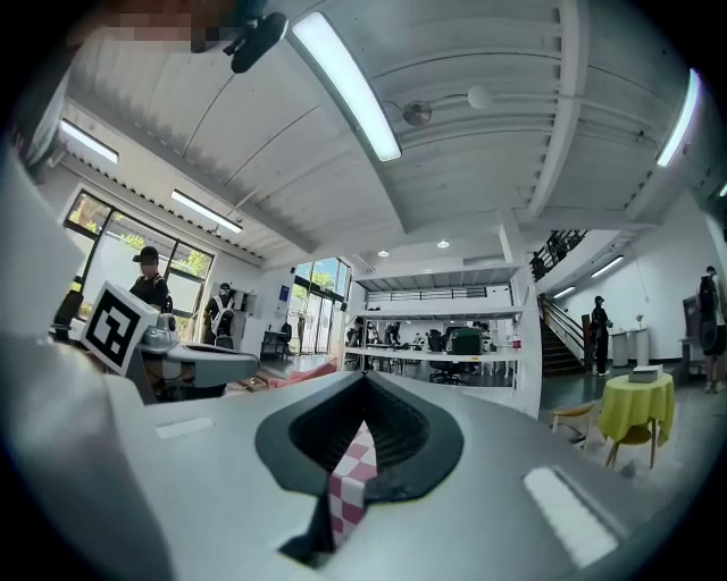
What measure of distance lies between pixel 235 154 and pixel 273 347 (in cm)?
437.0

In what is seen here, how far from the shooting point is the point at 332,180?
179.8 centimetres

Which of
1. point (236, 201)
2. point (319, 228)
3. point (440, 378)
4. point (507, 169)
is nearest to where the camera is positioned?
point (507, 169)

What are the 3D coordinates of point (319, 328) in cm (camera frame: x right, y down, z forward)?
(-160.5, 145.8, 579.7)

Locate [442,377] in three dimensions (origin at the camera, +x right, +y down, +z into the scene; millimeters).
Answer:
(1582, 1862, 3110)

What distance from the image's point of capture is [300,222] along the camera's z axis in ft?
8.599

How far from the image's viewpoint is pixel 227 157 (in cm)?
133.2

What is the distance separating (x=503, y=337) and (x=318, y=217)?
5.267 m

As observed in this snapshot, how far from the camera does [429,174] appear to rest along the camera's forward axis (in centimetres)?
159.3

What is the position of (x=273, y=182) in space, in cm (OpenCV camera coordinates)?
(-114.6, -130.6, 177.9)

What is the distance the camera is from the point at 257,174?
1635mm

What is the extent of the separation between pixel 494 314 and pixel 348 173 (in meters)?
2.173

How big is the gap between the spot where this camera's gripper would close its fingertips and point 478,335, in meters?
1.630

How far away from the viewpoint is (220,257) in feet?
10.666

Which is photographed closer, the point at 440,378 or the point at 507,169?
the point at 507,169

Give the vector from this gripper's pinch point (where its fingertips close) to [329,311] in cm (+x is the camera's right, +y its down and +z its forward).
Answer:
(-131.5, 85.9, 614.0)

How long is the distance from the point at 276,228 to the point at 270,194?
0.691 m

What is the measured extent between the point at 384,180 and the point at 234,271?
3.929 metres

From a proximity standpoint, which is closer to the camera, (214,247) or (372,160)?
(372,160)

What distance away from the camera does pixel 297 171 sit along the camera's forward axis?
5.429 feet

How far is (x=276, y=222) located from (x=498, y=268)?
3106mm

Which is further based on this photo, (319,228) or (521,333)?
(319,228)

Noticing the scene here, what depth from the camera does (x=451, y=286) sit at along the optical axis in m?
2.040

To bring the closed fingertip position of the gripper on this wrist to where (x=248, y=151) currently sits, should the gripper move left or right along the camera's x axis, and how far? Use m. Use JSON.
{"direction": "left", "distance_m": 1.247}

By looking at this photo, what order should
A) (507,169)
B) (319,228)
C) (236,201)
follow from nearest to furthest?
(507,169), (236,201), (319,228)

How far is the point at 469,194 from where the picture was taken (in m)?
1.752

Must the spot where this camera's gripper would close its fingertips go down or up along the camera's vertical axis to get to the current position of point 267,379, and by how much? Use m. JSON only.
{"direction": "down", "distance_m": 1.566}
